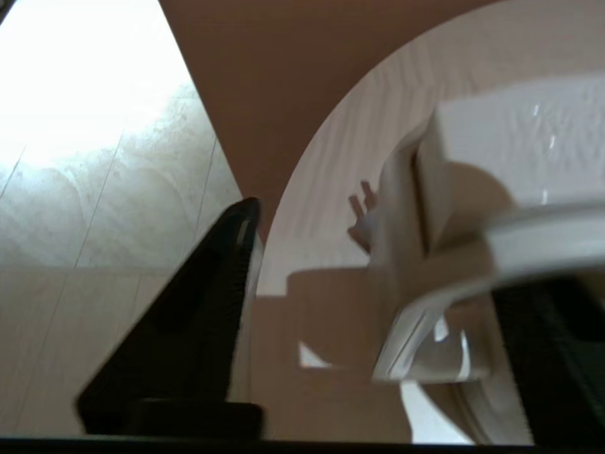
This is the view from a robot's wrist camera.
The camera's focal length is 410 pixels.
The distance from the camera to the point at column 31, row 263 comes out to 1257 millimetres.
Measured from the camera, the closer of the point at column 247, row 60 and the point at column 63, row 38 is the point at column 247, row 60.
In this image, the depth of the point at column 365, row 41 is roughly 453 millimetres.
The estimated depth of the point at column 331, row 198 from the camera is 266 millimetres.
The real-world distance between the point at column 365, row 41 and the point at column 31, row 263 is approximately 1224 millimetres.
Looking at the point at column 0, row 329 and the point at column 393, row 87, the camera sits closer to the point at column 393, row 87.
